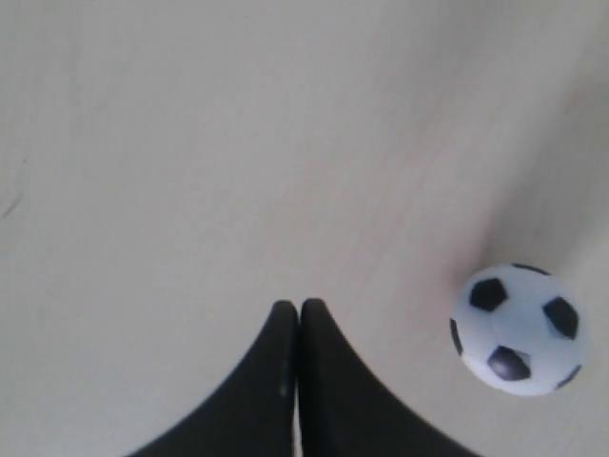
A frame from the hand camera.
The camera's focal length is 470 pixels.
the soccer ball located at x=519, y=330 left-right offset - 0.054m to the right.
